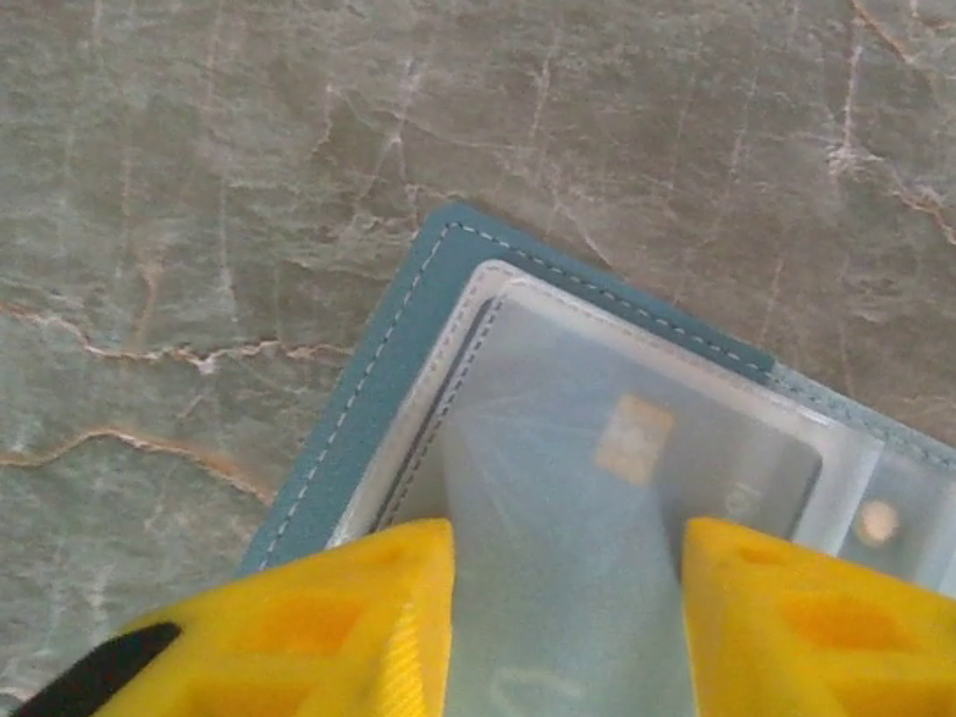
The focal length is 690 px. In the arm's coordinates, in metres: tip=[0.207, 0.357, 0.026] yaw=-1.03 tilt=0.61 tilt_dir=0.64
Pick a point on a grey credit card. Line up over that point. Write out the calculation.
Grey credit card: at (703, 466)
Where the gripper would land: (577, 537)
Offset right in the picture ~ 0.019 m
Offset up in the picture ~ 0.011 m
Picture right, in the arm's axes = (cos(yaw), sin(yaw)) = (cos(-1.03), sin(-1.03)) = (0.515, -0.857)
Picture up, in the arm's axes = (-sin(yaw), cos(yaw)) = (0.857, 0.515)
Move = offset right * picture right + offset up * picture up = 0.019 * (0.515, -0.857) + 0.011 * (0.857, 0.515) = (0.019, -0.011) m
Goal = tip + move = (0.207, 0.357) + (0.019, -0.011) = (0.226, 0.346) m
Length of the move = sqrt(0.019**2 + (-0.011)**2) = 0.022 m
Lined up before moving (within 0.02 m)? 0.022 >= 0.02, so no
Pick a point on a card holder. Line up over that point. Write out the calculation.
Card holder: at (362, 408)
Where the gripper would land: (577, 537)
Offset right in the picture ~ -0.034 m
Offset up in the picture ~ 0.019 m
Picture right, in the arm's axes = (cos(yaw), sin(yaw)) = (cos(-1.03), sin(-1.03)) = (0.515, -0.857)
Picture up, in the arm's axes = (-sin(yaw), cos(yaw)) = (0.857, 0.515)
Move = offset right * picture right + offset up * picture up = -0.034 * (0.515, -0.857) + 0.019 * (0.857, 0.515) = (-0.001, 0.039) m
Goal = tip + move = (0.207, 0.357) + (-0.001, 0.039) = (0.206, 0.396) m
Length of the move = sqrt((-0.001)**2 + 0.039**2) = 0.039 m
Lined up before moving (within 0.02 m)? 0.039 >= 0.02, so no
